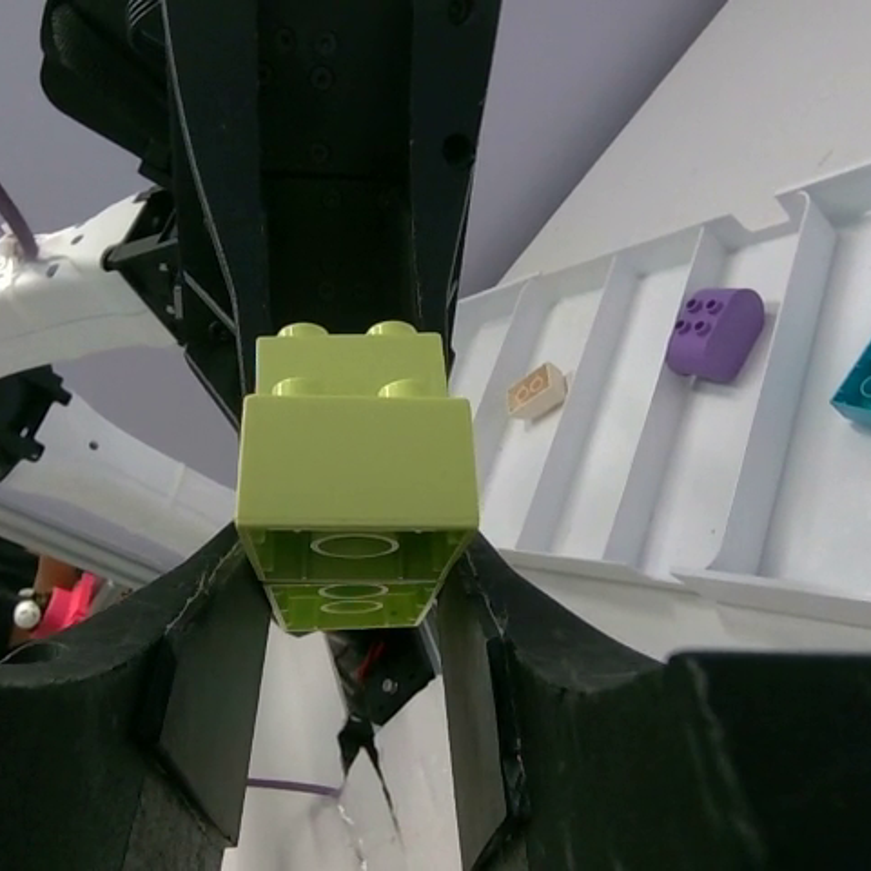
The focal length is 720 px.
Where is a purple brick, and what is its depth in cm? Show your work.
Location: (717, 331)
Endpoints: (701, 376), (732, 289)
Apparent size = sqrt((732 - 701)**2 + (376 - 289)**2) = 92 px
Real size ~ 5.8 cm
Depth = focal length * real size / apparent size = 720 * 5.8 / 92 = 45.4 cm
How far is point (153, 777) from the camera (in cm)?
7.0
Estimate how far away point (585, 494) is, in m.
0.53
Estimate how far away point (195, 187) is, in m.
0.18
